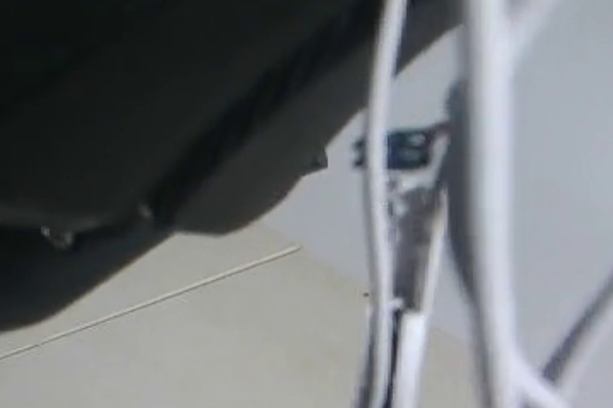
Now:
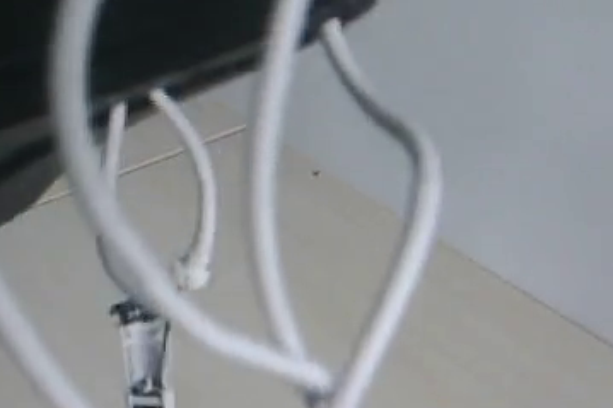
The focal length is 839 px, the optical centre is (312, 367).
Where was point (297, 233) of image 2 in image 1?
[350, 351]
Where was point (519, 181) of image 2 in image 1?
[585, 302]
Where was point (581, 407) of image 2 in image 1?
out of view
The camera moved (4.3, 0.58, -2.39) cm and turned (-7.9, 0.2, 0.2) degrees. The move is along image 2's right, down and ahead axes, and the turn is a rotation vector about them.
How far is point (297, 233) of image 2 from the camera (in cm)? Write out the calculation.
Match in image 1: (350, 351)
Lens distortion: small
Corrected for the turn = (350, 351) rotated by (7.9, -0.2, -0.2) degrees = (347, 234)
Parallax in x = 347 − 297 = 50 px
Pixels from centre = 347 − 312 = 35 px
Depth = (focal length × move right − pixels from centre × move ahead) ÷ parallax = (839 × 4.3 − 35 × (-2.39)) ÷ 50 = (3607.7 − (-83.65)) ÷ 50 = 3691.35 ÷ 50 = 73.8 cm
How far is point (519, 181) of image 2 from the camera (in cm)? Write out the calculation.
Match in image 1: (585, 302)
Lens distortion: small
Corrected for the turn = (585, 302) rotated by (7.9, -0.2, -0.2) degrees = (587, 183)
Parallax in x = 587 − 519 = 68 px
Pixels from centre = 587 − 312 = 275 px
Depth = (focal length × move right − pixels from centre × move ahead) ÷ parallax = (839 × 4.3 − 275 × (-2.39)) ÷ 68 = (3607.7 − (-657.25)) ÷ 68 = 4264.95 ÷ 68 = 62.7 cm
